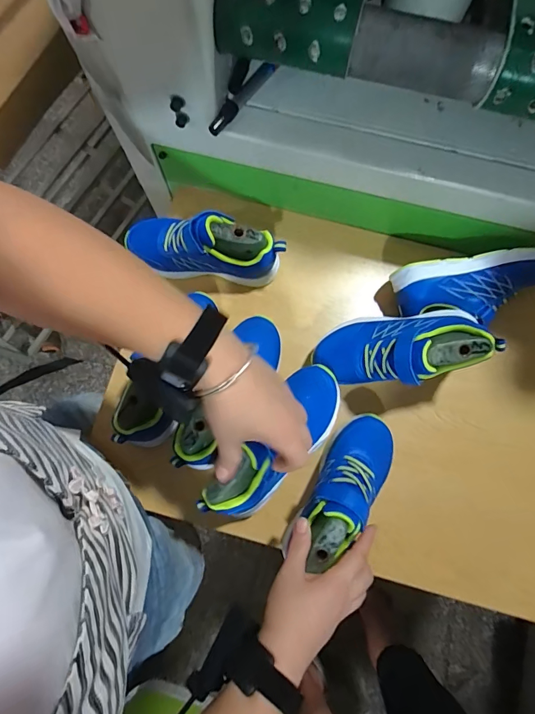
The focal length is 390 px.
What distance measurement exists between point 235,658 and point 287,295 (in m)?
0.432

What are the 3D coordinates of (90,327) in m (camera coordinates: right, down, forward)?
(-0.135, -0.022, 0.293)

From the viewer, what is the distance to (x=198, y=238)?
0.491 metres

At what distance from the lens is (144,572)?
15.19 inches

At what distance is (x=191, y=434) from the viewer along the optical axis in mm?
439

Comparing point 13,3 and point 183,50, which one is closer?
point 183,50

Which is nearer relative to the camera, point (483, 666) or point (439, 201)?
point (439, 201)

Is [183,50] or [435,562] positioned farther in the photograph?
[435,562]

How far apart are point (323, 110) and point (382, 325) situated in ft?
0.917

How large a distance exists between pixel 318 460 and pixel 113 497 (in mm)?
267

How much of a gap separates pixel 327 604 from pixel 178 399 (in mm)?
258

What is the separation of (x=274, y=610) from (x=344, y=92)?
59.4 centimetres

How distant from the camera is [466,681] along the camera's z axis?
111.7cm

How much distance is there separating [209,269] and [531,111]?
1.298ft

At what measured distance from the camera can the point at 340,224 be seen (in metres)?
0.588

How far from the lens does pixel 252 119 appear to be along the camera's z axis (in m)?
0.480

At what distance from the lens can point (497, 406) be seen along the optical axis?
0.539 m

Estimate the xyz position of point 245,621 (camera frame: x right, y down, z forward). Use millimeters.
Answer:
(-22, 271, 396)

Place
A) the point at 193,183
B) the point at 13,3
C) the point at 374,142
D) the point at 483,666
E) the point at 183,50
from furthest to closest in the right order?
the point at 483,666 → the point at 13,3 → the point at 193,183 → the point at 374,142 → the point at 183,50

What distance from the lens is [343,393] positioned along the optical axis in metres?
0.542

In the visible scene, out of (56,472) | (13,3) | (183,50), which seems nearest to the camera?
(56,472)

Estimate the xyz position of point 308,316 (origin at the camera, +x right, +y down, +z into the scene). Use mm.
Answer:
(60, -59, 562)

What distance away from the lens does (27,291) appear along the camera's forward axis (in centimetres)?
27.1
